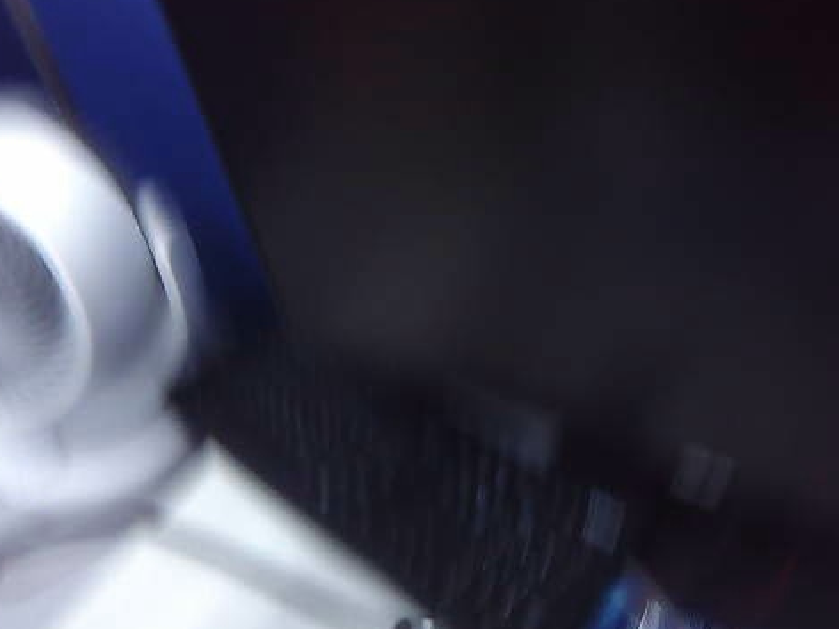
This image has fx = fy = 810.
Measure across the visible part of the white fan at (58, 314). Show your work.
Actual size ~ 31.5 cm
Edges: (58, 123), (58, 507)
Size in the image = 507 - 123 = 384 px
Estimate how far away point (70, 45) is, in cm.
68.2
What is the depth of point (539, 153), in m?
0.359
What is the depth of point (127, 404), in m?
0.706
